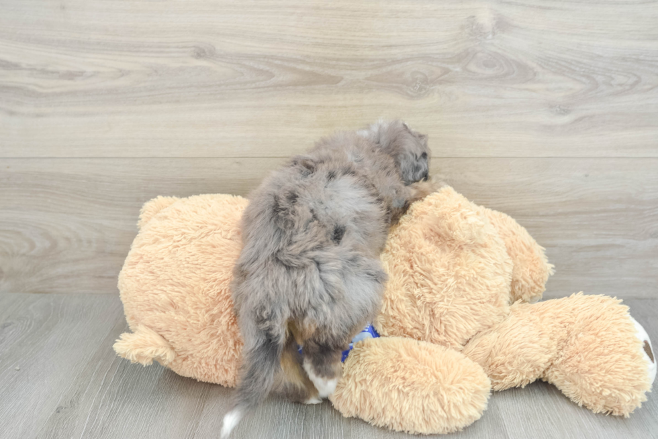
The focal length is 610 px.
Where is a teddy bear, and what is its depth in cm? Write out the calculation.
Location: (416, 323)
Endpoints: (122, 279), (650, 351)
Size in pixels = √((650 - 122)² + (351 - 279)²) = 533 px
Actual size ≈ 52.0 cm
Distance from the camera = focal length × actual size / size in pixels = 610 × 52.0 / 533 = 59.5 cm
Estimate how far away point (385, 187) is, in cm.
56.5
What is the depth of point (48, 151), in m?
0.746
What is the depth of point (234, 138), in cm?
72.7
